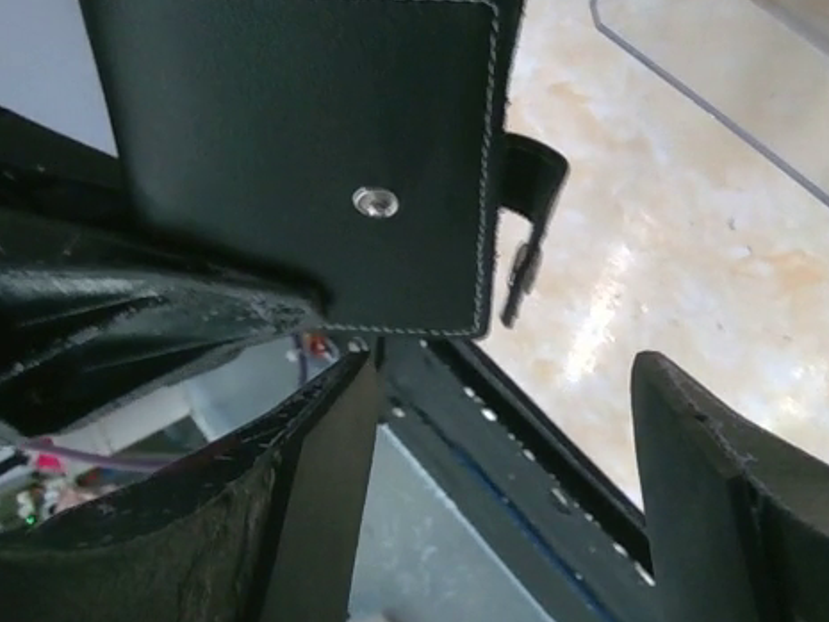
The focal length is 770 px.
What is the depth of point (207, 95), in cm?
13.9
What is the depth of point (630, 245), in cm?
32.4
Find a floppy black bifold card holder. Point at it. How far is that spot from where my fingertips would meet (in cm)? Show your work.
Where the fingertips would meet: pixel (504, 363), depth ≈ 14.9 cm
Floppy black bifold card holder: pixel (305, 56), depth ≈ 13.5 cm
Ahead = object depth − fingertip depth = 13.5 − 14.9 = -1.4 cm
Right of the fingertips ≈ -3.4 cm
Down from the fingertips ≈ -5.6 cm
Distance = √(ahead² + right² + down²) = √((-1.4)² + (-3.4)² + (-5.6)²) = 6.7 cm
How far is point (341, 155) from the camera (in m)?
0.15
